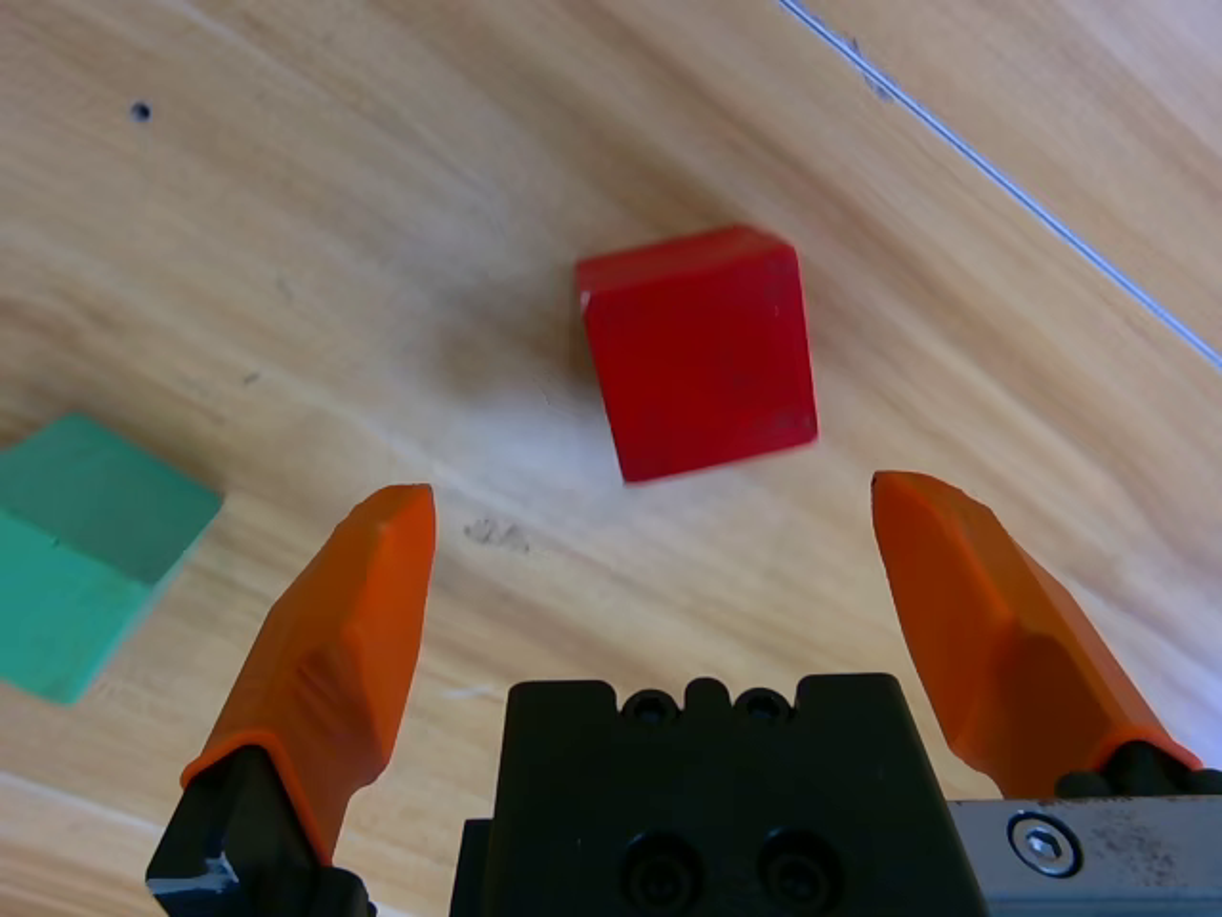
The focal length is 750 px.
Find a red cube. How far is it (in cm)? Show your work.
Pixel: (694, 319)
Endpoints: (597, 374), (804, 328)
Size in the image = √((804 - 597)² + (374 - 328)²) = 212 px
Physical size ≈ 4.0 cm
Distance from the camera = focal length · physical size / size in the image = 750 · 4.0 / 212 = 14.2 cm
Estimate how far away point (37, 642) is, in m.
0.156
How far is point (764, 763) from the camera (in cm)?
7.2
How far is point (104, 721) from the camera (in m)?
0.216
